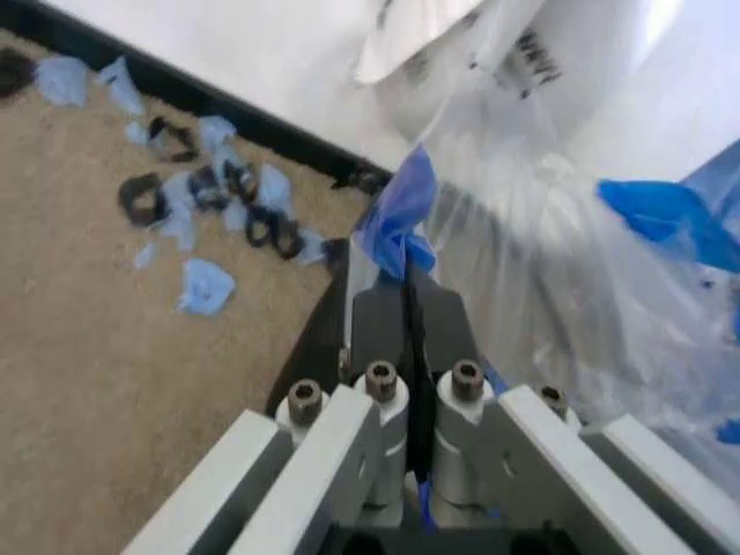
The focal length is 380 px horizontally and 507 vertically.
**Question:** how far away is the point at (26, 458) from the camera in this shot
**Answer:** 34.4cm

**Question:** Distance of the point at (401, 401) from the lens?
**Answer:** 8.6cm

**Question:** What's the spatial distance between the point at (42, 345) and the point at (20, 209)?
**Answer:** 12.1cm

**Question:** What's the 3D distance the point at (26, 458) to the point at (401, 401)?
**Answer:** 42.6cm

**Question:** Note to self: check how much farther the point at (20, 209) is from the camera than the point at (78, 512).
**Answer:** 5.7cm

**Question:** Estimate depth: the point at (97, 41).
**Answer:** 46.9cm

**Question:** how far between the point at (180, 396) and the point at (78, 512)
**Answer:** 11.6cm

